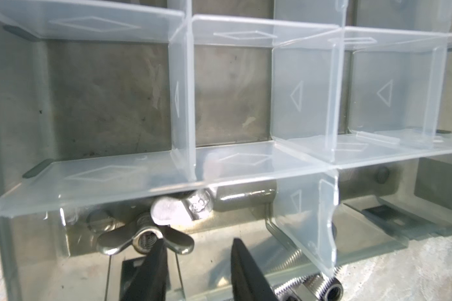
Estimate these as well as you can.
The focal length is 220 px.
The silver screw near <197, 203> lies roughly 42 mm from the fingertips.
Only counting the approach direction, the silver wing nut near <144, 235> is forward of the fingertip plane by 26 mm.
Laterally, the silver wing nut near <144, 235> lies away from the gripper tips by 31 mm left.
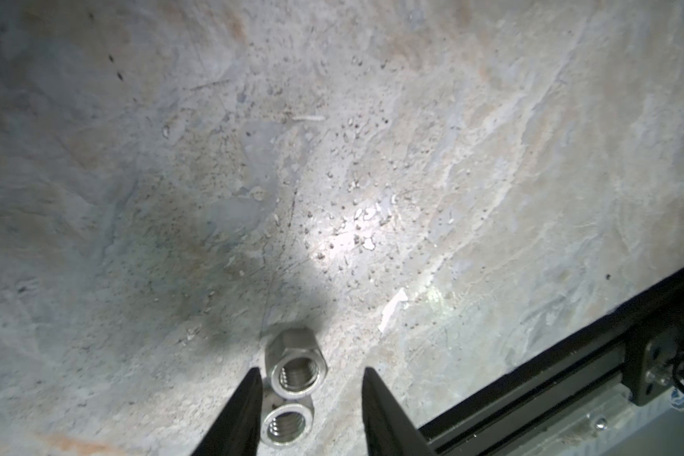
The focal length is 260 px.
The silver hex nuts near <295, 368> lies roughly 16 mm from the fingertips.
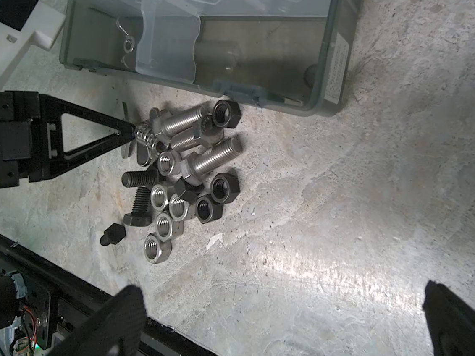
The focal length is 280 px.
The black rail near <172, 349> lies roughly 222 mm from the fingertips.
